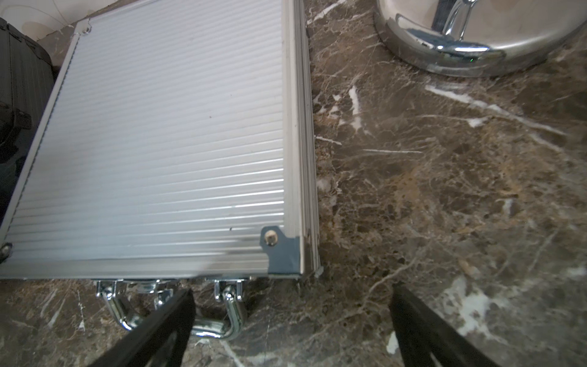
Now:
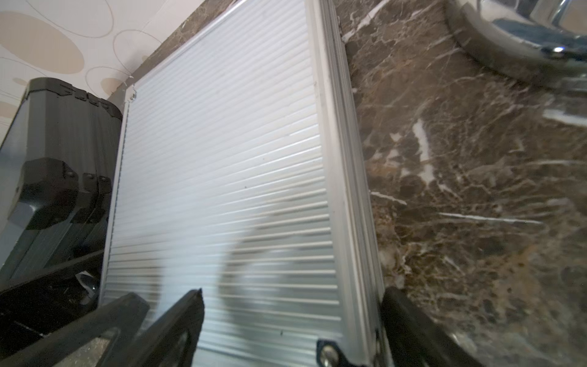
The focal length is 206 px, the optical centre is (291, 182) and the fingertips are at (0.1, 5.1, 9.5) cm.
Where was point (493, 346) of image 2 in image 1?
[392, 235]
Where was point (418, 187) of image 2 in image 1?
[350, 132]
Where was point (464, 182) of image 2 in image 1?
[380, 128]
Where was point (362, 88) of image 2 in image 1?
[314, 61]
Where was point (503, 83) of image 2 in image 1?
[405, 67]
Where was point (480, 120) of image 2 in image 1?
[391, 89]
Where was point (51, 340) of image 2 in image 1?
out of view
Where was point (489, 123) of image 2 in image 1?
[396, 91]
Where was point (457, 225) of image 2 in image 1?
[374, 156]
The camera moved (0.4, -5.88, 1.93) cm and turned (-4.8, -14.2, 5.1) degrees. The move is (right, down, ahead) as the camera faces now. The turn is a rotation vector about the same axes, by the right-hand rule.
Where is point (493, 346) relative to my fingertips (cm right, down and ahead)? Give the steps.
Match in image 1: (392, 235)
Lens distortion: small
Corrected for the turn = (392, 235) rotated by (4.8, 14.2, -5.1) degrees = (468, 212)
Parallax in y = 212 - 346 = -134 px
Pixels from centre = 212 - 182 = 30 px
Depth = (focal length * move down - pixels from centre * move ahead) / parallax = (206 * (-5.88) - 30 * 1.93) / (-134) = (-1211.28 - 57.9) / (-134) = -1269.18 / (-134) = 9.5 cm
Right of the camera: about 9.4 cm
Down from the camera: about 7.1 cm
From the fingertips = (right, down, depth) - fingertips = (9.4, 7.1, 9.5) - (0.1, 5.1, 9.5) = (9.3, 2.0, 0.0) cm
Would the fingertips close on that exact spot? no
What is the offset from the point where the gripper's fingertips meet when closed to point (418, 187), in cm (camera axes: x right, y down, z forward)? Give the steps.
Match in image 1: (350, 132)
Lens distortion: small
Corrected for the turn = (350, 132) rotated by (4.8, 14.2, -5.1) degrees = (407, 98)
Parallax in y = 98 - 187 = -89 px
Pixels from centre = 98 - 182 = -84 px
Depth = (focal length * move down - pixels from centre * move ahead) / parallax = (206 * (-5.88) - (-84) * 1.93) / (-89) = (-1211.28 - (-162.12)) / (-89) = -1049.16 / (-89) = 11.8 cm
Right of the camera = (x - centre x) * depth / focal length = (418 - 291) * 11.8 / 206 = 7.3 cm
Down from the camera = (y - centre y) * depth / focal length = (187 - 182) * 11.8 / 206 = 0.3 cm
From the fingertips = (right, down, depth) - fingertips = (7.3, 0.3, 11.8) - (0.1, 5.1, 9.5) = (7.2, -4.8, 2.3) cm
Would the fingertips close on that exact spot? no
